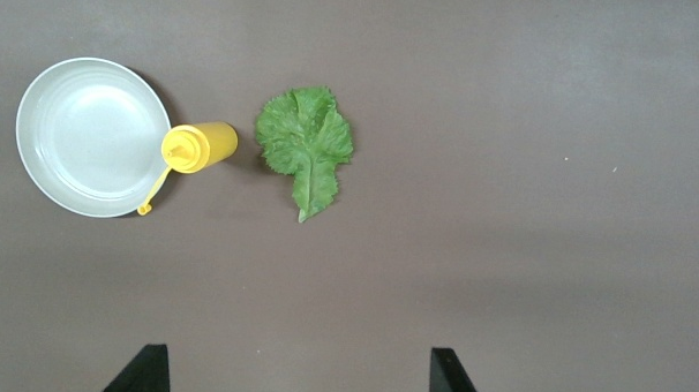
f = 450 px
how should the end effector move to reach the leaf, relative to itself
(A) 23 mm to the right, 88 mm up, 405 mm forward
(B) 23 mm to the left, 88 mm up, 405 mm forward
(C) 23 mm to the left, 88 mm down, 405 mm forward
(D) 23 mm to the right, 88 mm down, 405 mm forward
B
